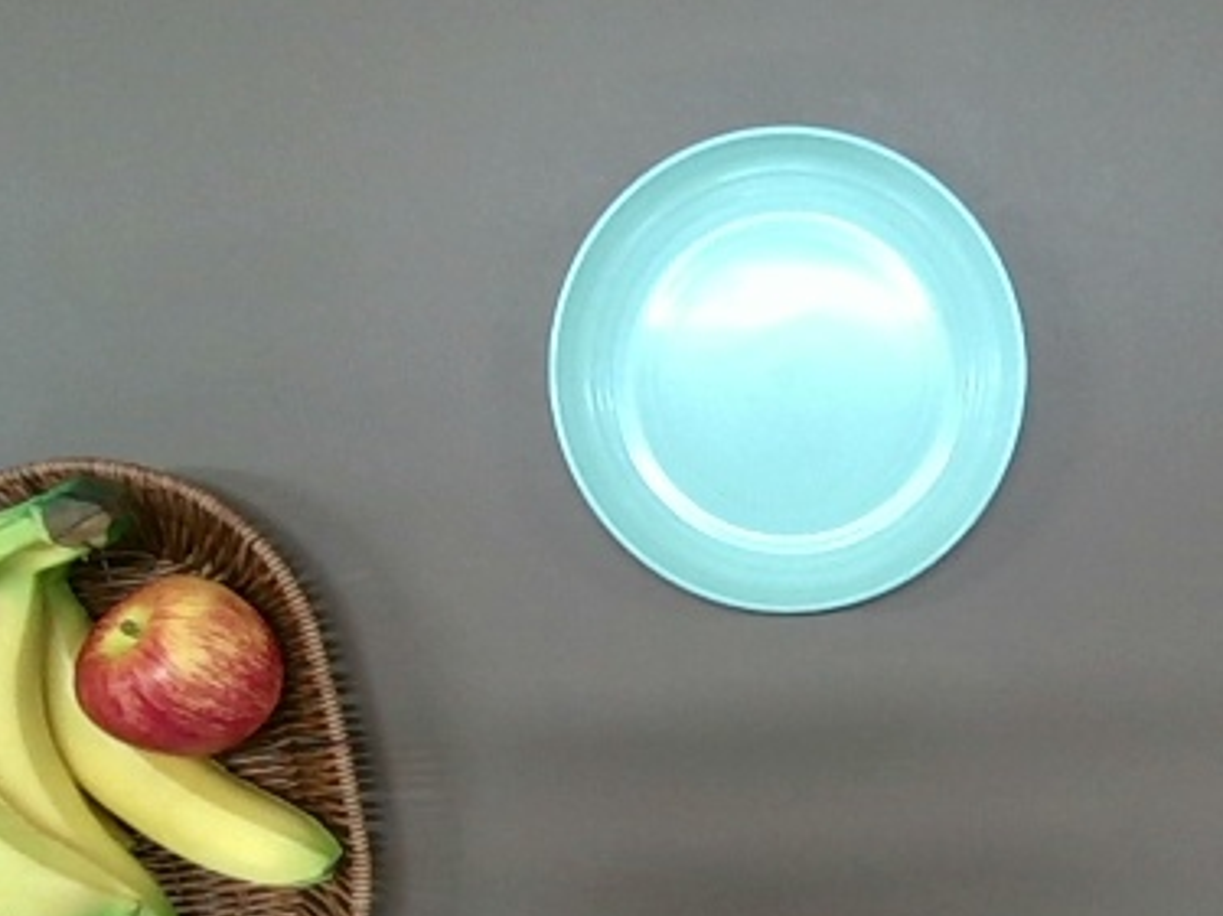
Operator: The red apple at 181,669 would fall on which page of a book spread, right or left, if the image is printed as-is?
Robot: Left.
Operator: Compared with the plate at 790,340, is the red apple at 181,669 the object that calls for a wider grip from the robot hand?
Robot: No.
Operator: If both were moved onto an empty tray, which would take up more of its surface, the plate at 790,340 or the red apple at 181,669?
Robot: The plate.
